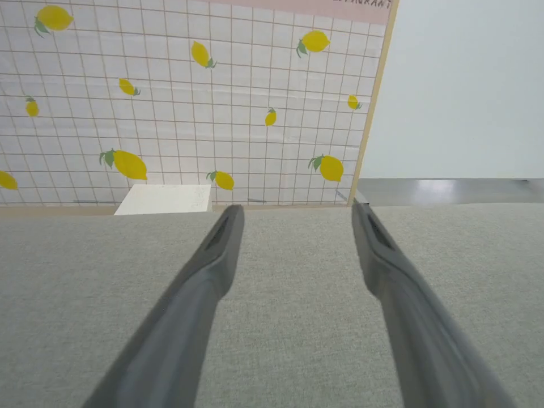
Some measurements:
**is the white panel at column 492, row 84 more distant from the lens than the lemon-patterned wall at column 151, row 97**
Yes

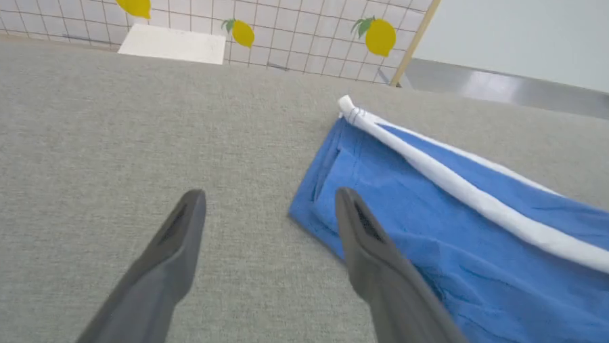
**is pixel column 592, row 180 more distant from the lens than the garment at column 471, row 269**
Yes

